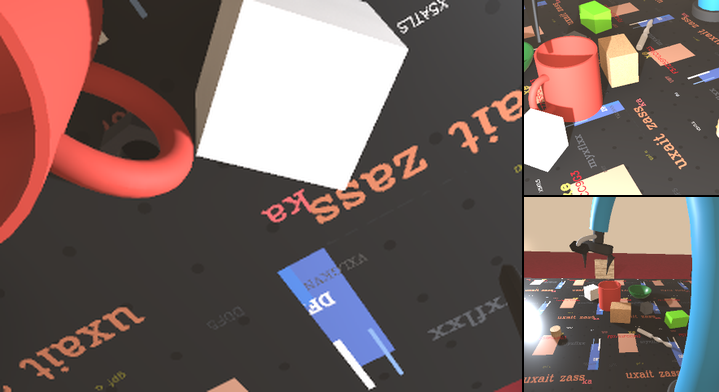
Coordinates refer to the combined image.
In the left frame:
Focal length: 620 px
(1) Which would the camera see as farther away: the cube at (293, 79) or the spot at pixel (239, 172)?
Solution: The spot at pixel (239, 172).
(2) Which of these is closer to the viewer: the spot at pixel (361, 282) or the spot at pixel (192, 31)?
Solution: The spot at pixel (192, 31).
(3) Does the spot at pixel (388, 378) lie farther from the camera than the spot at pixel (260, 26)? Yes or no?
Solution: Yes.
